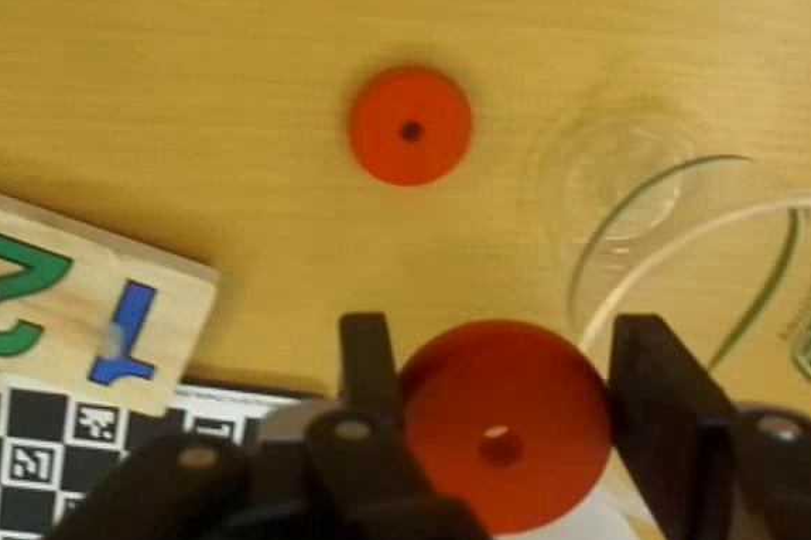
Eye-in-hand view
(1) Which side of the number board @ (102, 300) do I nudge, left or right, so it ends up closer to the middle of the image?
Solution: Left
(2) If this photo were printed on thin paper and viewed from the front, which side would the number board @ (102, 300) be on, right or left?
Solution: Left
